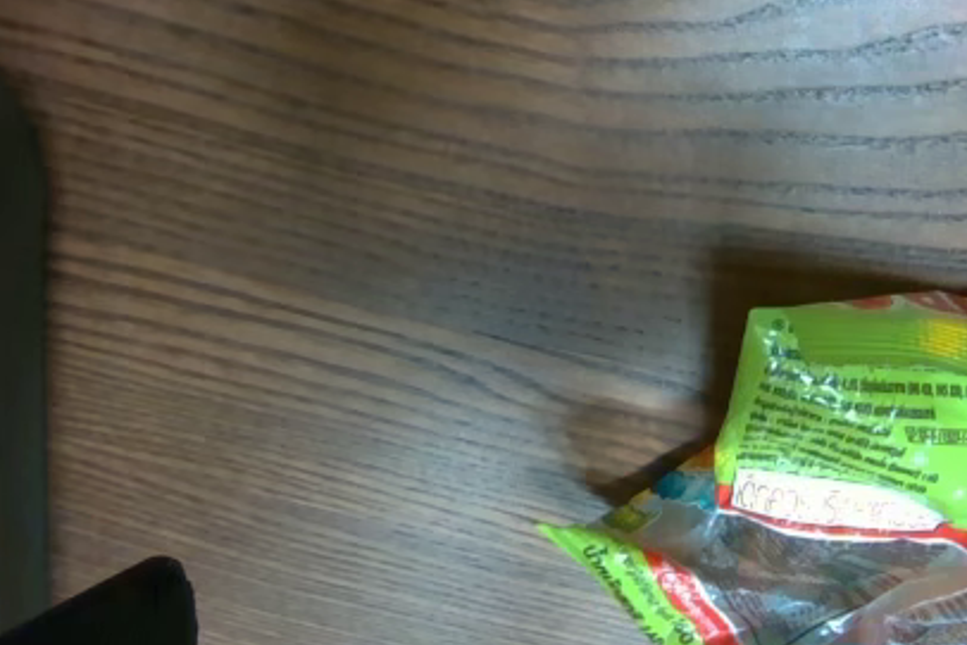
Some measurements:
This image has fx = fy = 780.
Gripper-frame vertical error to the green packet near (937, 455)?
Down by 23 mm.
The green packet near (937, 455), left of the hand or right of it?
Right.
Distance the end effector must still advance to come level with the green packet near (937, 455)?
Approximately 64 mm.
